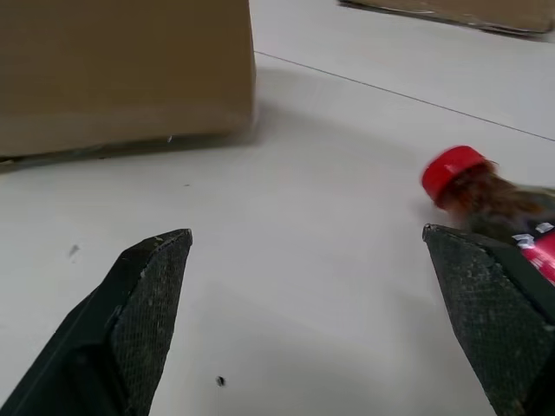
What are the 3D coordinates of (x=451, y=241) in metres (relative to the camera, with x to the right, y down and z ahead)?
(0.046, 0.008, 0.089)

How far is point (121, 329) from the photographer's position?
61mm

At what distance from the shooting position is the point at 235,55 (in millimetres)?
177

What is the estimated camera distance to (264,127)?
0.232m

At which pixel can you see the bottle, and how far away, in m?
(491, 199), 0.137 m

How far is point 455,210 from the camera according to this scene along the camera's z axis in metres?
0.136

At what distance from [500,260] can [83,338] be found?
82mm

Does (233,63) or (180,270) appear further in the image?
(233,63)

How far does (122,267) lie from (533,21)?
0.422m

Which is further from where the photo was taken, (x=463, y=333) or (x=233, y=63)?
(x=233, y=63)

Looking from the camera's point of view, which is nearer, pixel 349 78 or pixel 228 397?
pixel 228 397

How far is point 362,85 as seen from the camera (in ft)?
0.907

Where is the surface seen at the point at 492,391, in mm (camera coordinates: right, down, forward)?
(46, 38, 71)

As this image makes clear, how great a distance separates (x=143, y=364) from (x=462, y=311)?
74mm

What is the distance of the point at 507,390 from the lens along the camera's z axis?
0.066 m

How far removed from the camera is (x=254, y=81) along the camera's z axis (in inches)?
7.60

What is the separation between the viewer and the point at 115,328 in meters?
0.059

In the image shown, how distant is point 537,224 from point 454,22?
0.327 metres
